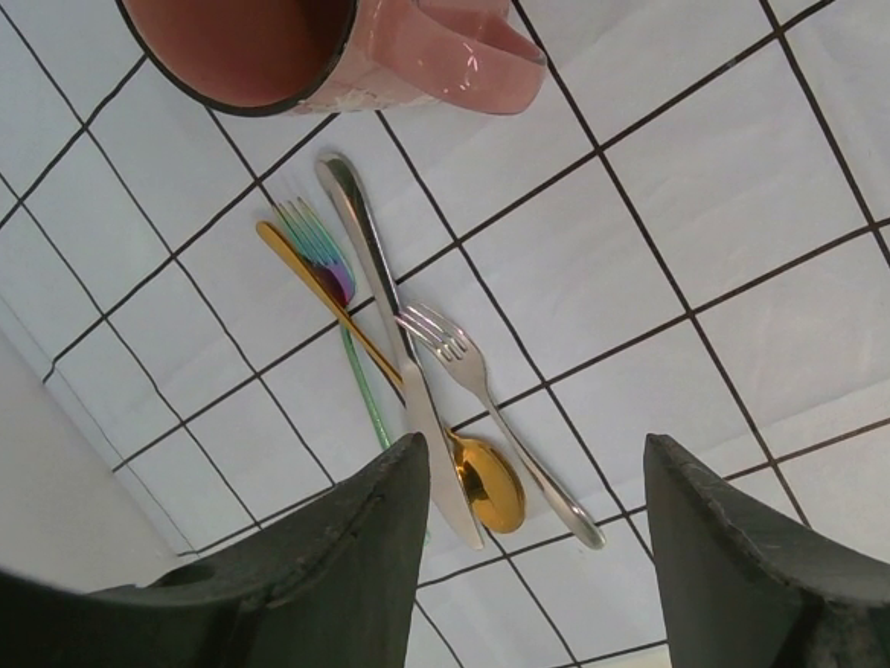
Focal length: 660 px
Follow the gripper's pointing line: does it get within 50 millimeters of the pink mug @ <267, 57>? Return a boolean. False
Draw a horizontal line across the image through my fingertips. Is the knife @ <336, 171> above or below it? Above
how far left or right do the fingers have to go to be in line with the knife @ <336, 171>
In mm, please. left: 99
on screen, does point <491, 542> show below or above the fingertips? Below
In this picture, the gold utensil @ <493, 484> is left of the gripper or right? left
